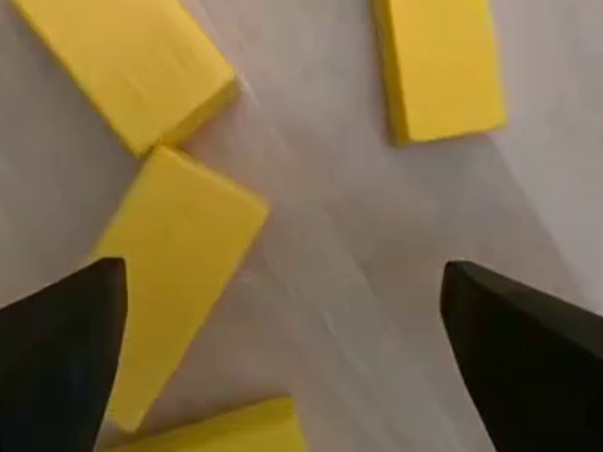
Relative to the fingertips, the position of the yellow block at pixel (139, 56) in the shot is higher.
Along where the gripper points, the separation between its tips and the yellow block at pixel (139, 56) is 3.6 centimetres.
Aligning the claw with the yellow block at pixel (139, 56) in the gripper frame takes 3.2 centimetres left and 3.5 centimetres up.
